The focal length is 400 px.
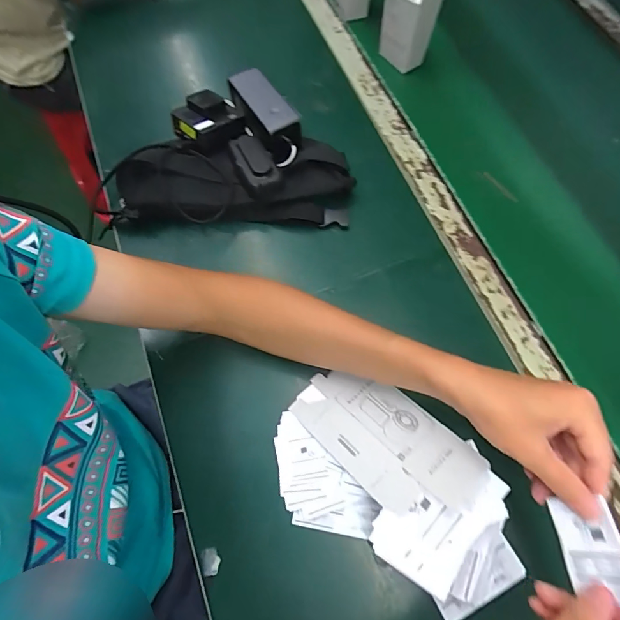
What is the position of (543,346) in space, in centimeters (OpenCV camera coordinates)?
(27.4, 4.3, 46.7)

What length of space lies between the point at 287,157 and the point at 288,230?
3.72 inches

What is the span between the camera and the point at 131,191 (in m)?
0.497

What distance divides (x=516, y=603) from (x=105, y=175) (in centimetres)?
69.8

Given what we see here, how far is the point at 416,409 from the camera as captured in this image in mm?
410

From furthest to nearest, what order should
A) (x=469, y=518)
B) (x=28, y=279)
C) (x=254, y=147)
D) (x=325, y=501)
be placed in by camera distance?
(x=254, y=147) → (x=325, y=501) → (x=469, y=518) → (x=28, y=279)

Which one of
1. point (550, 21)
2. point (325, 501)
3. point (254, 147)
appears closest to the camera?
point (325, 501)

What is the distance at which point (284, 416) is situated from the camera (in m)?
0.437

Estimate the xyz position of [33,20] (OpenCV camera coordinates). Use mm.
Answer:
(-537, -562, 774)

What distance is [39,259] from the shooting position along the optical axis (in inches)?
11.48

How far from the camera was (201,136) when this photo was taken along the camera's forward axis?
0.525 meters

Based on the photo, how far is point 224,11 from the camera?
702 mm

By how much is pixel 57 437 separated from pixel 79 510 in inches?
2.56

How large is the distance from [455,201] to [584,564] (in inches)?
16.66

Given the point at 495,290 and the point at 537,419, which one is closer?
the point at 537,419

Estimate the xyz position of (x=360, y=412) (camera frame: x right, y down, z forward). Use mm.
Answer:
(53, 108, 419)

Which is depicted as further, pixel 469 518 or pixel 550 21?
pixel 550 21

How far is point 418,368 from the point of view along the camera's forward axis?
34.6cm

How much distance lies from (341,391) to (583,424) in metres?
0.219

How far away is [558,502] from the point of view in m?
0.328

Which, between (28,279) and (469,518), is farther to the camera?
(469,518)

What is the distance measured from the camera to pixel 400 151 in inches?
22.55
